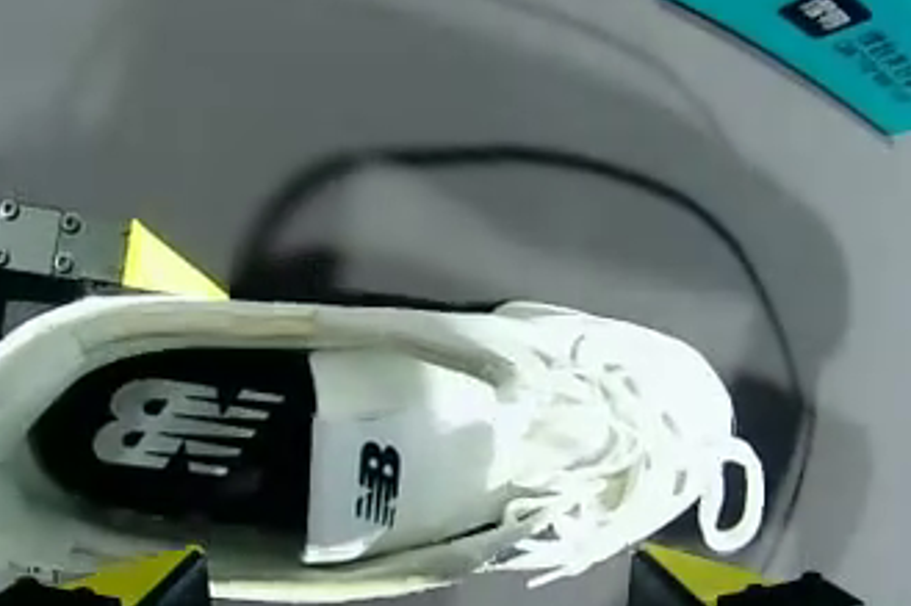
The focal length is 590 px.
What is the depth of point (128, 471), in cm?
16.6
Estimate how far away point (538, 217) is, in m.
0.27
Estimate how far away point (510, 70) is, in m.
0.26
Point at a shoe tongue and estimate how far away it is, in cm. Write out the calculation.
Position in the image: (372, 427)
Opposite edges: (403, 545), (411, 357)
Size in the image = sqrt((411 - 403)^2 + (545 - 357)^2) = 188 px
Physical size ≈ 4.8 cm
Distance from the camera = focal length * physical size / size in the image = 590 * 4.8 / 188 = 15.1 cm
